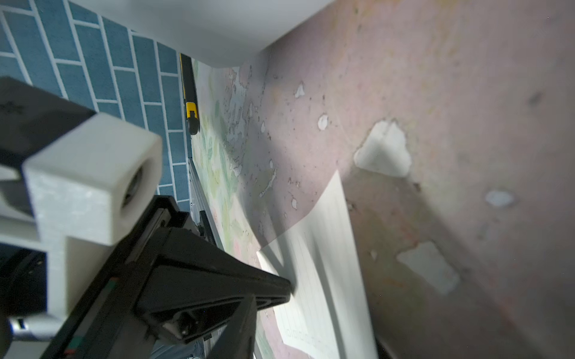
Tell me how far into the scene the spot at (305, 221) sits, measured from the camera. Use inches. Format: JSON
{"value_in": 4.3}
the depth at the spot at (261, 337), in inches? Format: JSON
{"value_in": 8.1}
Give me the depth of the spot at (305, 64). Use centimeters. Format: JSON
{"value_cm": 9.3}
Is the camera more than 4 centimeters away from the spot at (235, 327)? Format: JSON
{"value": true}
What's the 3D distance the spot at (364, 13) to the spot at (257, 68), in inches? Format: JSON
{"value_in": 3.5}
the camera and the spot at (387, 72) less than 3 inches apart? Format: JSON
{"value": true}
